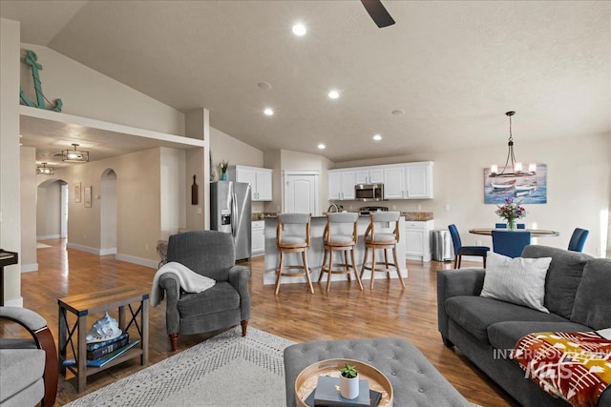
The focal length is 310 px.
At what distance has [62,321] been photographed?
7.52 feet

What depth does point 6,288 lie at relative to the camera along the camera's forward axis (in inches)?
144

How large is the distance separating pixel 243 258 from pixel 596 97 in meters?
6.36

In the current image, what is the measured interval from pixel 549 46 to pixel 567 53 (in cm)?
29

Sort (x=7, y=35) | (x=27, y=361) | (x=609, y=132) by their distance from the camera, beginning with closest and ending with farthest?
(x=27, y=361), (x=7, y=35), (x=609, y=132)

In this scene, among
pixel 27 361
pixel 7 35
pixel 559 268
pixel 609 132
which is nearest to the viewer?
pixel 27 361

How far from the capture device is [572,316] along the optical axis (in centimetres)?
200

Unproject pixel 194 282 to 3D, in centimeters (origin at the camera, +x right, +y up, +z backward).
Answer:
(-99, -71, -278)

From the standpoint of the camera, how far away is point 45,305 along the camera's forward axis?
382 cm

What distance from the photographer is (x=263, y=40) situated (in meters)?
3.86

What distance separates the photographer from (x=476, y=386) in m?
2.06

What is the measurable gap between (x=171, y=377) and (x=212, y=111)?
500cm

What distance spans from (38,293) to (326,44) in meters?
5.14

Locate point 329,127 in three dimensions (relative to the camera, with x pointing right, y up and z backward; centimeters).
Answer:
(49, 152, -621)

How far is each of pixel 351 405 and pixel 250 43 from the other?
4.02 m

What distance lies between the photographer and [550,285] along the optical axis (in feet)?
7.29

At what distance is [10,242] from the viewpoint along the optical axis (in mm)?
3637

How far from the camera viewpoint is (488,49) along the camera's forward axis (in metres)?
3.52

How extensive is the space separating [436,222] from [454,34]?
173 inches

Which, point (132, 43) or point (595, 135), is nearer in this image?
point (132, 43)

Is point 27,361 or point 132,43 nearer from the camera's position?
point 27,361

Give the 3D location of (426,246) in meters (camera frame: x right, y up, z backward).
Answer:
(2.50, -0.89, -6.45)
